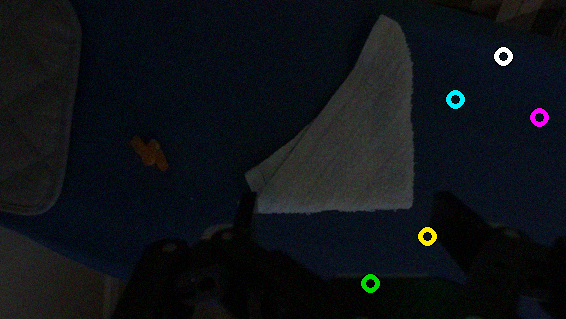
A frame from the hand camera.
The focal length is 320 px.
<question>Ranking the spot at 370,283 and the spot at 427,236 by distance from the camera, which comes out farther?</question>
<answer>the spot at 427,236</answer>
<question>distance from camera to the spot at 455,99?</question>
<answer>30.9 cm</answer>
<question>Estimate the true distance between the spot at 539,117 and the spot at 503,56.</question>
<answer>7.2 cm</answer>
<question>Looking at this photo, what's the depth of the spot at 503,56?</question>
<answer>29.9 cm</answer>
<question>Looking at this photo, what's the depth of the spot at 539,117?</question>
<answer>31.5 cm</answer>
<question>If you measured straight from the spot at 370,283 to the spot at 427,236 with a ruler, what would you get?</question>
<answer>27.6 cm</answer>
